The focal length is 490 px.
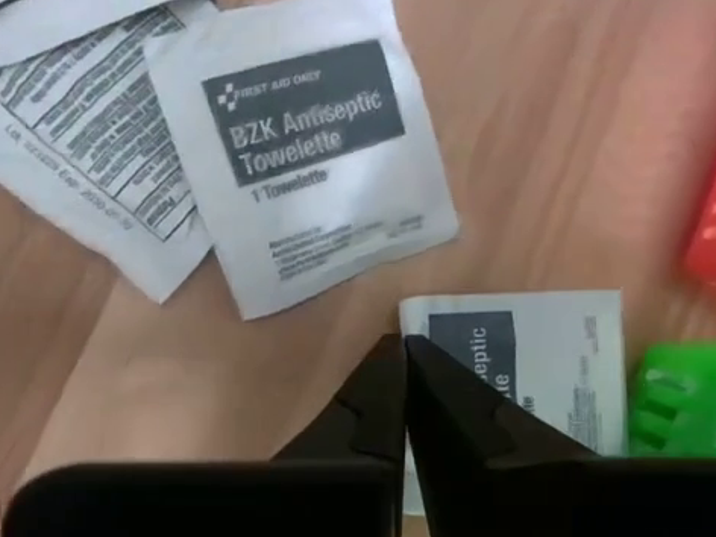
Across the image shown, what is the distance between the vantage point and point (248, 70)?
0.10m

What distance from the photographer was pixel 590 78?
120 mm

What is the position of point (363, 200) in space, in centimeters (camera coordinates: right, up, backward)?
(0.1, 1.4, -10.5)

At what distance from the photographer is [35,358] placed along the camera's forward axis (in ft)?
0.31

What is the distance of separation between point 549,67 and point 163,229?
0.10 m

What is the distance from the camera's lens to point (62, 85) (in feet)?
0.29

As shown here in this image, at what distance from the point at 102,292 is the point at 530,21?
0.11m

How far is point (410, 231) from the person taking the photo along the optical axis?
109 mm

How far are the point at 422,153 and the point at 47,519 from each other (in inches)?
3.61

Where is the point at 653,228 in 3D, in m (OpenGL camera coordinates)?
(0.078, 0.011, -0.128)

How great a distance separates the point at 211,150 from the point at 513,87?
0.230 ft

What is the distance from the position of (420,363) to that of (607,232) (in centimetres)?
6.9

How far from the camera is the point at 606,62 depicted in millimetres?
120

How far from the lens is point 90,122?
0.297 ft

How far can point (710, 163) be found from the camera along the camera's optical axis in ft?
0.43

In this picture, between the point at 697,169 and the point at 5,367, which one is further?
the point at 697,169

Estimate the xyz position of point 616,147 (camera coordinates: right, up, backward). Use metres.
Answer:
(0.065, 0.030, -0.123)

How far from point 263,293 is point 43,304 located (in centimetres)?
4.1

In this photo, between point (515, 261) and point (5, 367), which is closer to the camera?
point (5, 367)

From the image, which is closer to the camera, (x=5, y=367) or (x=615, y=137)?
(x=5, y=367)

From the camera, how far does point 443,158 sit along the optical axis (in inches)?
4.37
